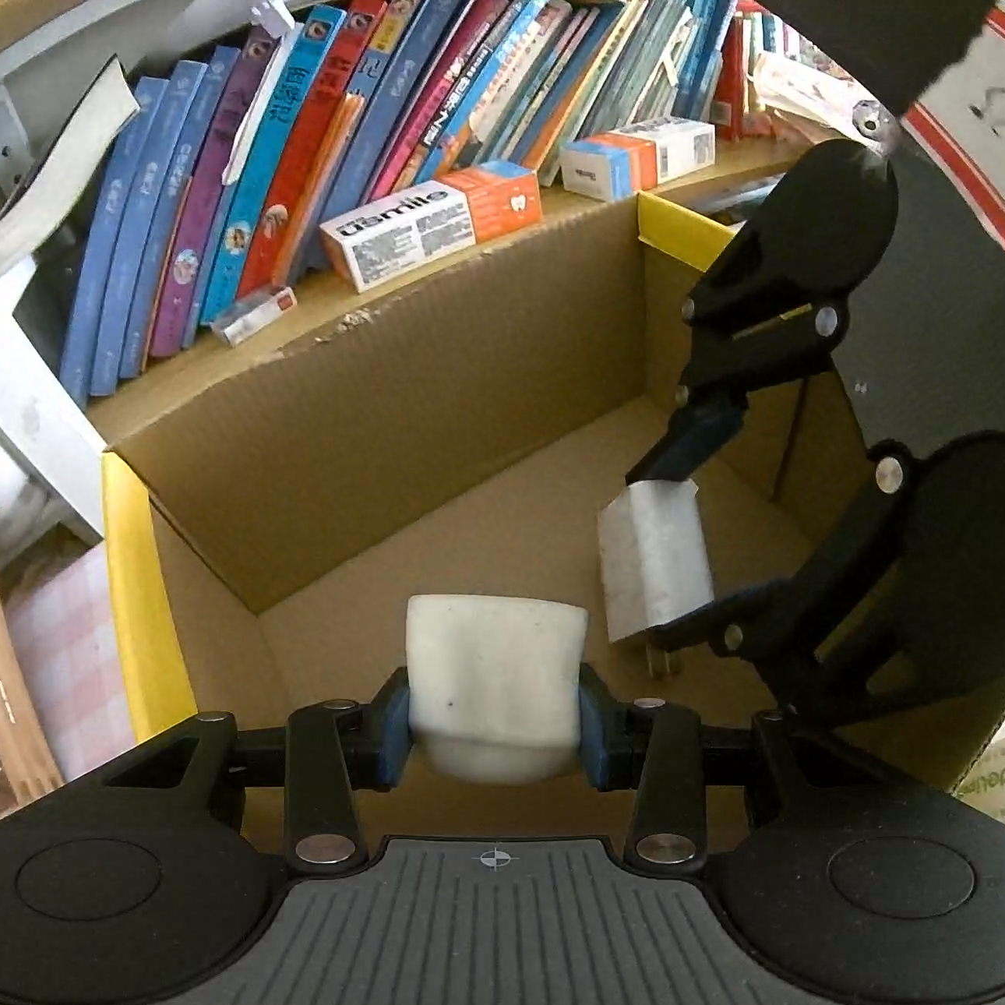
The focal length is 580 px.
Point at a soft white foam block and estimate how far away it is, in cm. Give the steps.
Pixel: (494, 666)
Endpoints: (487, 782), (498, 597)
Size in the image = sqrt((498 - 487)^2 + (782 - 597)^2) = 185 px
Physical size ≈ 4.5 cm
Distance = focal length * physical size / size in the image = 580 * 4.5 / 185 = 14.1 cm
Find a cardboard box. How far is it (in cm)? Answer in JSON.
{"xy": [619, 163], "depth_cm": 35.5}
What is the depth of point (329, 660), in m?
0.24
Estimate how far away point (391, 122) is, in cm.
31.8
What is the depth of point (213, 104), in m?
0.25
